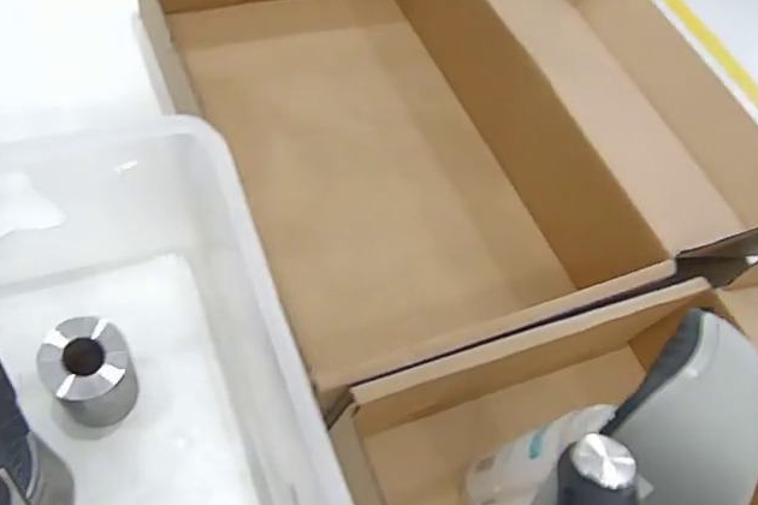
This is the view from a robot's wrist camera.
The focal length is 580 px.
- Could you tell me the width of the cylinder at column 87, row 376?
- 36 millimetres
- How far does the camera sit from the tub at column 268, row 307?
- 217 millimetres
- Find the depth of the cylinder at column 87, row 376.
- 242 millimetres
